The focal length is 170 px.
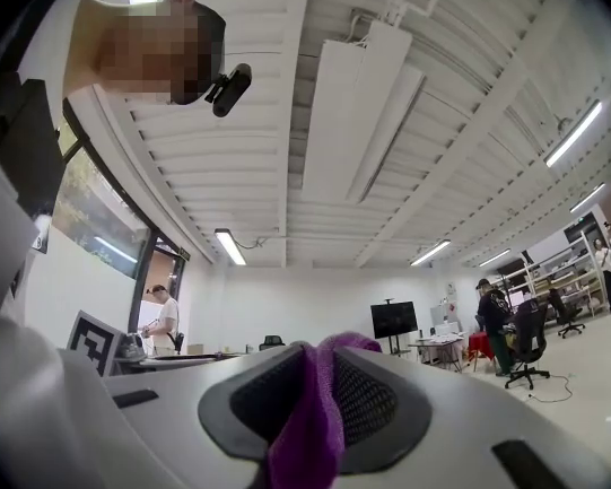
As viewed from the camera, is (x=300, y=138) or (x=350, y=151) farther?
(x=300, y=138)

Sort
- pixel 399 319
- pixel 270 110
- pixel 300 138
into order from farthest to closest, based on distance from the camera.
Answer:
1. pixel 399 319
2. pixel 300 138
3. pixel 270 110

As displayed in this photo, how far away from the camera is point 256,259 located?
385.5 cm

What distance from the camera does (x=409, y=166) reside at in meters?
1.87

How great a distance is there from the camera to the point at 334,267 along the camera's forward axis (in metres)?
4.29

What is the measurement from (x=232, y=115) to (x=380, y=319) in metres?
4.27

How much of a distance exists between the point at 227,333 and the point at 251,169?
326.4 centimetres

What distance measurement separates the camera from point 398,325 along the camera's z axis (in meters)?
3.42

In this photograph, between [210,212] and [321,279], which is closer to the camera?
[210,212]

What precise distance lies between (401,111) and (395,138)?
26.1 centimetres

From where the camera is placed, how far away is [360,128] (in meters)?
1.19

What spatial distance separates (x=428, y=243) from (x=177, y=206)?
4975 mm

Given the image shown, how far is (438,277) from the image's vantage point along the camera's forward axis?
4150 mm

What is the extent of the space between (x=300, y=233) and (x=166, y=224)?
225.8 centimetres

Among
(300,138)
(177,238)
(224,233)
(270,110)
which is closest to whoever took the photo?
(270,110)

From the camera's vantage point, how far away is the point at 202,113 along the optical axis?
1.26 meters

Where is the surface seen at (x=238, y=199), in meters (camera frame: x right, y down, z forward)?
(-0.942, -0.640, 2.319)

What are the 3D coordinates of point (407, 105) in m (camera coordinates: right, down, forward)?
(0.757, -1.091, 0.986)

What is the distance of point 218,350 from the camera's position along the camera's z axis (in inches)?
115.67

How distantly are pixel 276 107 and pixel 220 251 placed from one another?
314.3 cm

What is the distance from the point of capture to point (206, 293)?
3.38m

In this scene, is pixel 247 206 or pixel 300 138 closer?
pixel 300 138

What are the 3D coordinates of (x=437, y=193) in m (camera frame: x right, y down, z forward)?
(2.035, -0.824, 2.177)
